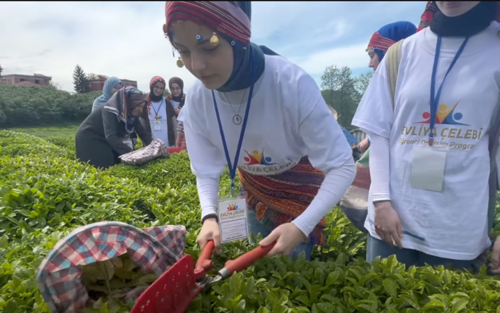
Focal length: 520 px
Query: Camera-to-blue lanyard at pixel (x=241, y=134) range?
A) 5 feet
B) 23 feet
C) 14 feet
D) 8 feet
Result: A
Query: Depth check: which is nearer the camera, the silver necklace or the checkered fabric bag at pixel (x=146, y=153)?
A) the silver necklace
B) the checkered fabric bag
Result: A
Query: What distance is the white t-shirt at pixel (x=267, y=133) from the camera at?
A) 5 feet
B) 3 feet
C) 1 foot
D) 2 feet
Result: A
